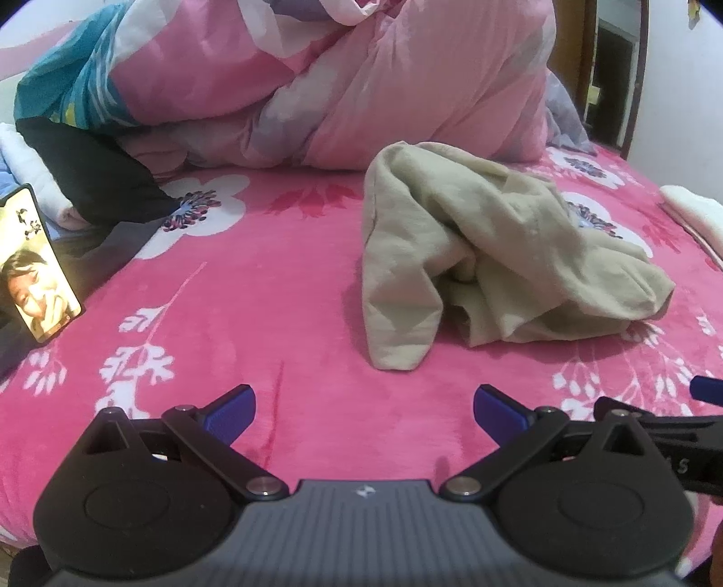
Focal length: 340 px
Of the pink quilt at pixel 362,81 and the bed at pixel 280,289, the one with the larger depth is the pink quilt.
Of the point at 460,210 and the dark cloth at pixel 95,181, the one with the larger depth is the dark cloth at pixel 95,181.
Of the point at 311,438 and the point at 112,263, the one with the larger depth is the point at 112,263.
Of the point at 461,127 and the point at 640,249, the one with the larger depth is the point at 461,127.
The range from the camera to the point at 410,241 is 208 mm.
